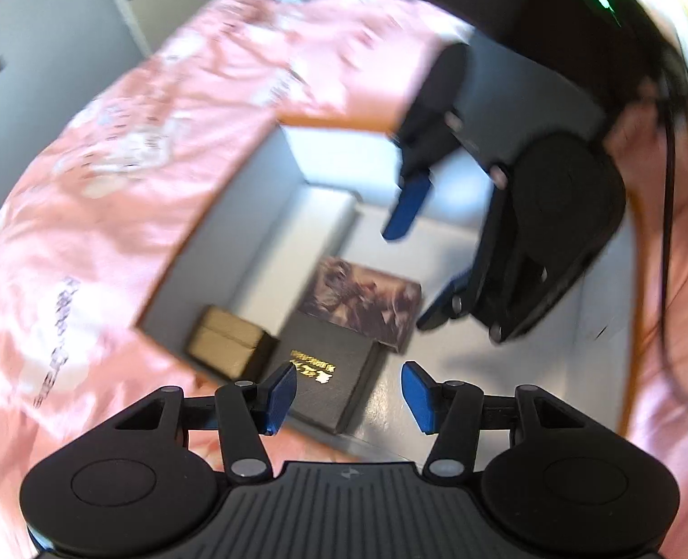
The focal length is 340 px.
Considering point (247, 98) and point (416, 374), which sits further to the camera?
point (247, 98)

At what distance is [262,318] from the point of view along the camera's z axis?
251 millimetres

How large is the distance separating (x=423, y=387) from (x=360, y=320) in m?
0.125

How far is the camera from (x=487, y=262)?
130mm

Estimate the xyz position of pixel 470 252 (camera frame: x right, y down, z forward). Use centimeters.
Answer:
(10.6, -2.3, 27.0)

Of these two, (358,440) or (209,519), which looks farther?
(358,440)

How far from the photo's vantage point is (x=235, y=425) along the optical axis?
0.076 m

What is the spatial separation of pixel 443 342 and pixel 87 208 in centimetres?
43.3

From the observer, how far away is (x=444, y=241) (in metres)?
0.282

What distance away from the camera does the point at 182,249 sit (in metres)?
0.222

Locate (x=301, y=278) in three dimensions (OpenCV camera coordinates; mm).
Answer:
(-33, -1, 263)

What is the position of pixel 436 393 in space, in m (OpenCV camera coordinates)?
(0.030, 0.037, 0.103)

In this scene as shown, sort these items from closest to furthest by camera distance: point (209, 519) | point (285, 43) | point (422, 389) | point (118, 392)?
point (209, 519)
point (422, 389)
point (118, 392)
point (285, 43)

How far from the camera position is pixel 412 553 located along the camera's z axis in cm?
3.7

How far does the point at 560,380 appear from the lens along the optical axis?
0.207m

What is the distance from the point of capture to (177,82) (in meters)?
0.596

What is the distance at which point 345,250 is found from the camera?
0.297m

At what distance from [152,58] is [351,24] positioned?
693mm

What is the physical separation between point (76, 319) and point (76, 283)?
0.042 m

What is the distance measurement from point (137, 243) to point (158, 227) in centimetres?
2.9

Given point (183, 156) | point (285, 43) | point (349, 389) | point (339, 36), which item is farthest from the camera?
point (285, 43)

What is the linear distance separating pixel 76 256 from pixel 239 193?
23.0 cm
